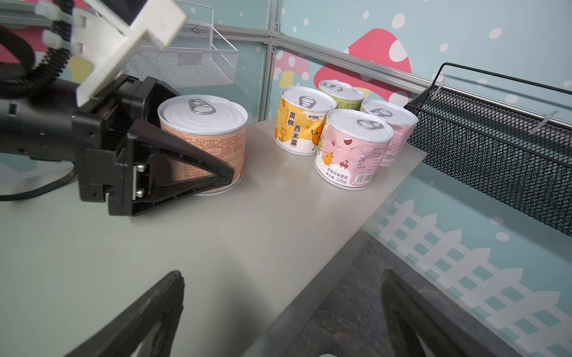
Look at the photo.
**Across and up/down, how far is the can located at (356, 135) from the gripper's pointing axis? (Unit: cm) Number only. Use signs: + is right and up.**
(7.7, 2.7)

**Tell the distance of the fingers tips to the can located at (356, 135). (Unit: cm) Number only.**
15.3

